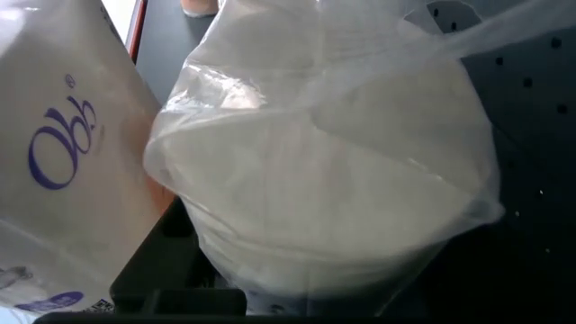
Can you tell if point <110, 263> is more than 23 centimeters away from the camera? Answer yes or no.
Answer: no
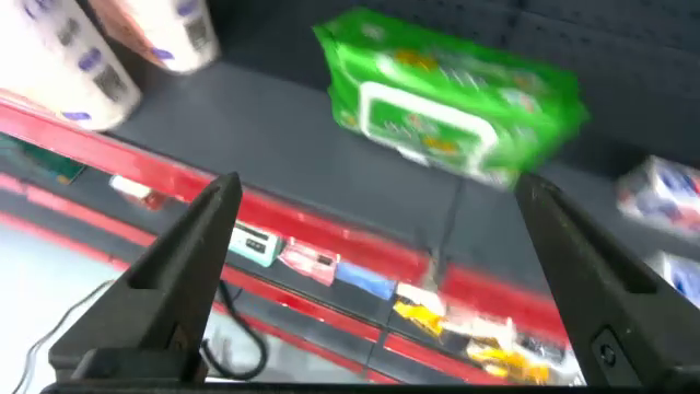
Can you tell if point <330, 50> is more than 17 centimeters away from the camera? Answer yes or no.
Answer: yes
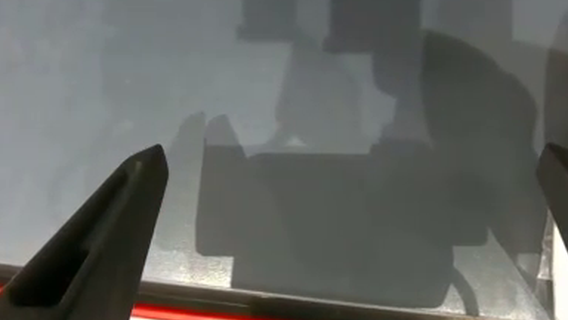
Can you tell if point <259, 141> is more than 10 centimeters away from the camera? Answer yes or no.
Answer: yes
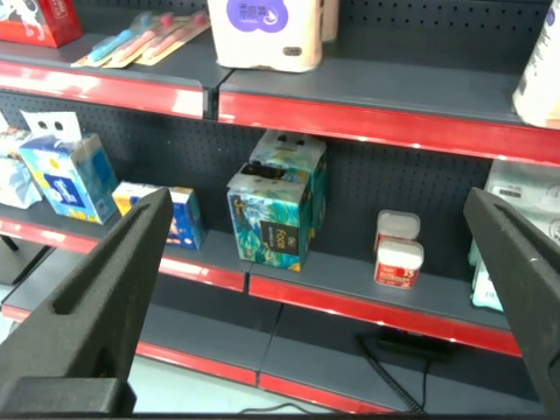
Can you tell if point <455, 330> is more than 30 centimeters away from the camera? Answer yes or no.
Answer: yes
